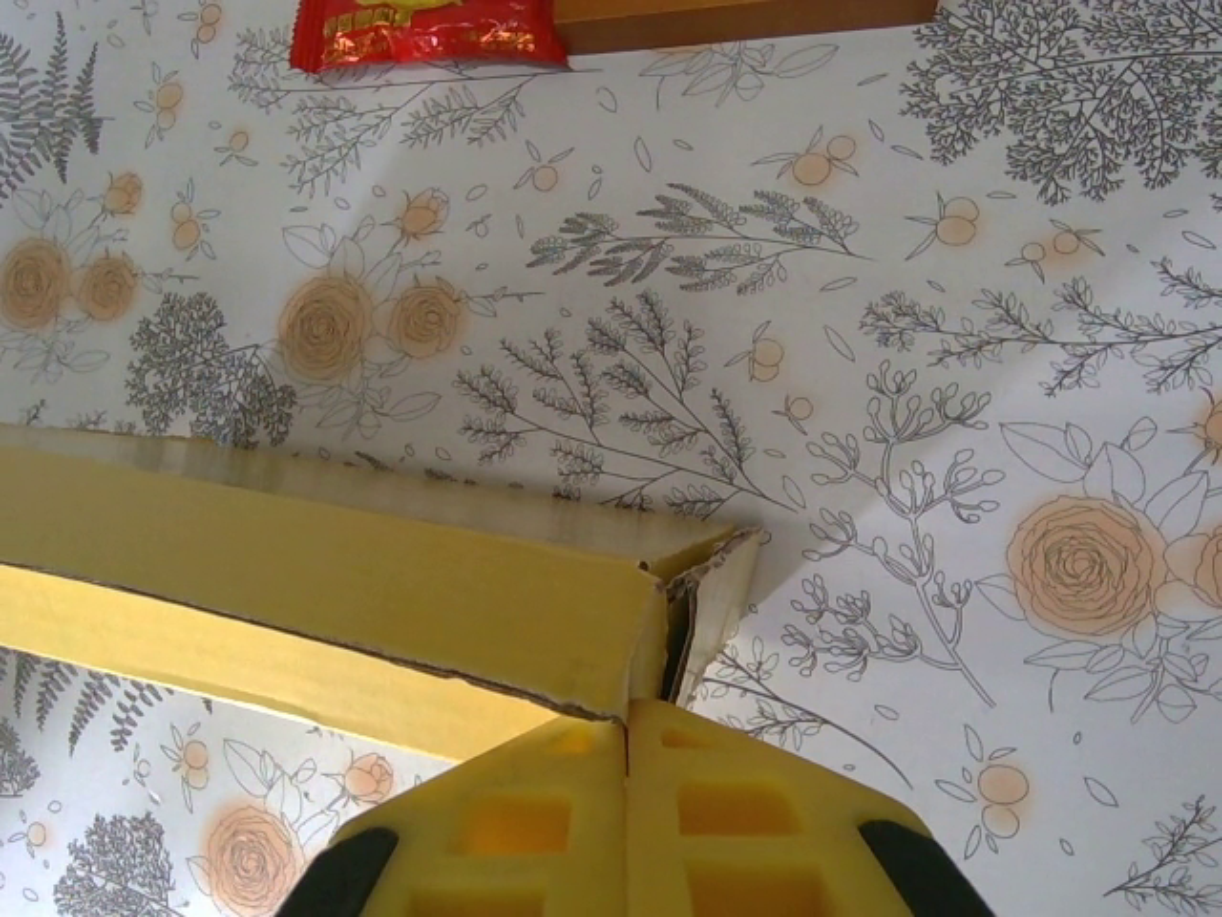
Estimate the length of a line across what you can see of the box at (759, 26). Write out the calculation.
Actual span ≈ 10.2 cm
Opposite edges: (558, 26), (875, 26)
Apparent span = 875 − 558 = 317 px
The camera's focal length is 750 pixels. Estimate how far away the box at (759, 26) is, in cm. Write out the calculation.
Distance from the camera = focal length × actual span / apparent span = 750 × 10.2 / 317 = 24.1 cm
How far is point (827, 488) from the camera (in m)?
0.226
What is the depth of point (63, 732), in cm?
29.0
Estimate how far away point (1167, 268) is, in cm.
20.8
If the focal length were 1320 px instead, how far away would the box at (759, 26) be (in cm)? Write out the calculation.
Distance from the camera = focal length × actual span / apparent span = 1320 × 10.2 / 317 = 42.5 cm
